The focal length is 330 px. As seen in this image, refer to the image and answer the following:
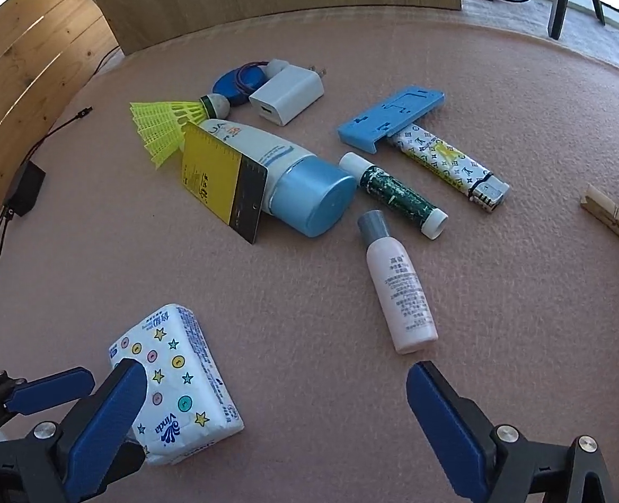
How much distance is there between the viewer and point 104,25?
17.62 inches

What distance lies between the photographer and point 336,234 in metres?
0.18

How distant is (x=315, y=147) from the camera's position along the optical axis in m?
0.22

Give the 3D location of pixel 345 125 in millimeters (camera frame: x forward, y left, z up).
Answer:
(208, -25, 84)

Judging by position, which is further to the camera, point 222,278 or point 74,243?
point 74,243

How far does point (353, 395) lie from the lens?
14.3 cm

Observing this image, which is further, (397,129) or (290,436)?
(397,129)

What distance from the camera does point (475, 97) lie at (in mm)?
205

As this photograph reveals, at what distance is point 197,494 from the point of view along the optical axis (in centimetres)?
13.4

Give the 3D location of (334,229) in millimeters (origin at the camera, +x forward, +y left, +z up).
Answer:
(185, -14, 12)

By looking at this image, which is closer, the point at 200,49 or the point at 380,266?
the point at 380,266

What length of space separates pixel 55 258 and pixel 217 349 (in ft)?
0.71

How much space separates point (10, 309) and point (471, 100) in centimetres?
48.0

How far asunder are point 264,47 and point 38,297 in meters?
0.35

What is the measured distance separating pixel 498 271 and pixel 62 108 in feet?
2.18

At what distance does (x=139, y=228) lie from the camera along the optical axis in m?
0.23

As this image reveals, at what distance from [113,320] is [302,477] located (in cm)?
16.4

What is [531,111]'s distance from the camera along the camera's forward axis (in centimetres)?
18.8

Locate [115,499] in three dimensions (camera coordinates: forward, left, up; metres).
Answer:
(0.137, 0.121, -0.159)

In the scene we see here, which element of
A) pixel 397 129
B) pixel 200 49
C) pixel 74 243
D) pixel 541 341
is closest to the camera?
pixel 541 341

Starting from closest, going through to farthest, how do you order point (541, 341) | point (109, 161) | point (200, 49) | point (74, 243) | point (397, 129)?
point (541, 341)
point (397, 129)
point (74, 243)
point (109, 161)
point (200, 49)

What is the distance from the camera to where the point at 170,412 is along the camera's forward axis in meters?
0.13

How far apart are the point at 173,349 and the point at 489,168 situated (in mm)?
209
